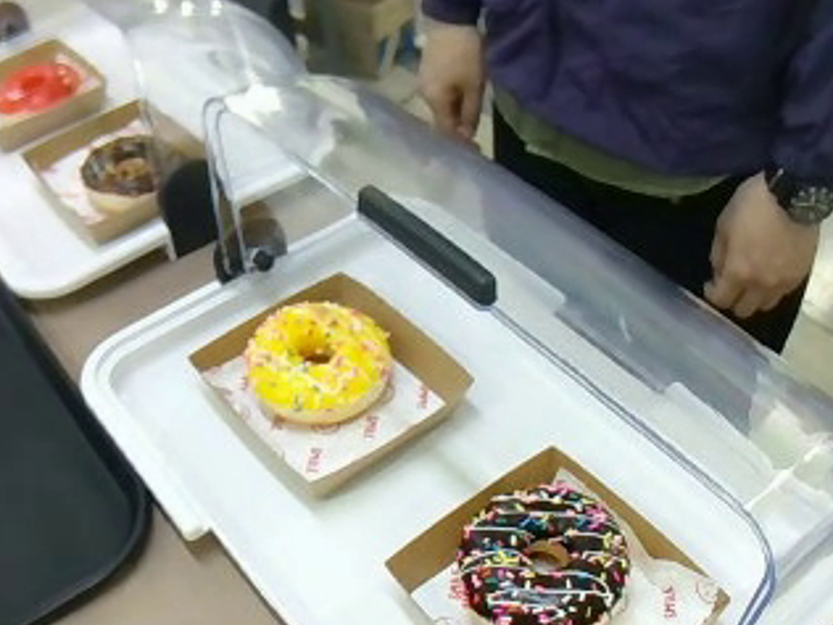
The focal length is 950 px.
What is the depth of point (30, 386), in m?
0.656
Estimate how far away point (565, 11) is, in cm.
72.1
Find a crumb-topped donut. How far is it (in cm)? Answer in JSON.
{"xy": [322, 362], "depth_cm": 61.5}
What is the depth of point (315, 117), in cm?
55.6
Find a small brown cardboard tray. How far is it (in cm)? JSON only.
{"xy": [322, 454], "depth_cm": 58.8}
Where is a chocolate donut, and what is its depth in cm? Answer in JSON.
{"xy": [544, 552], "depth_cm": 49.7}
